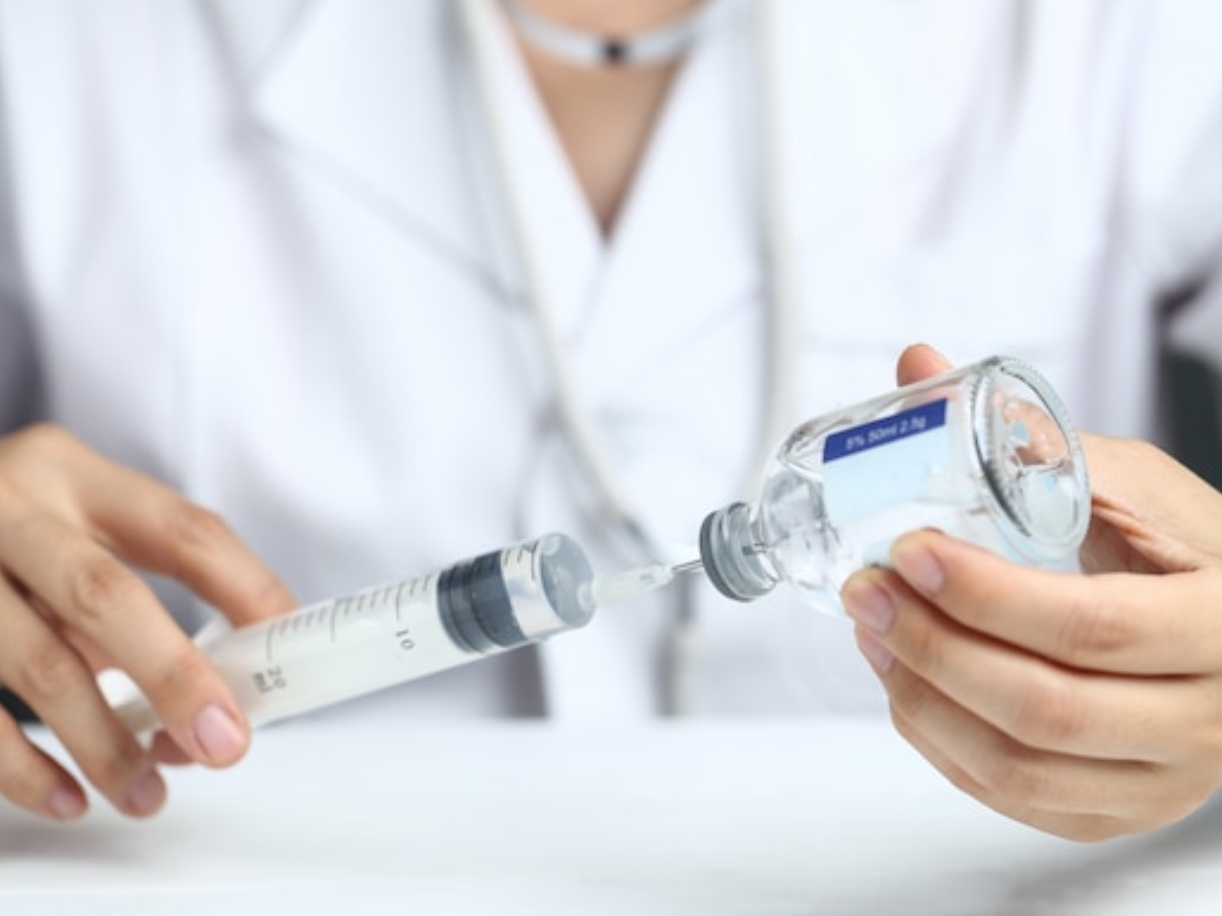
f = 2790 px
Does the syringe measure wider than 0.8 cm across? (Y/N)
Y
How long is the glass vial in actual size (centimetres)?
6.8 cm
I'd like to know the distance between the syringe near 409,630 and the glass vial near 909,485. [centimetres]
12.7 cm
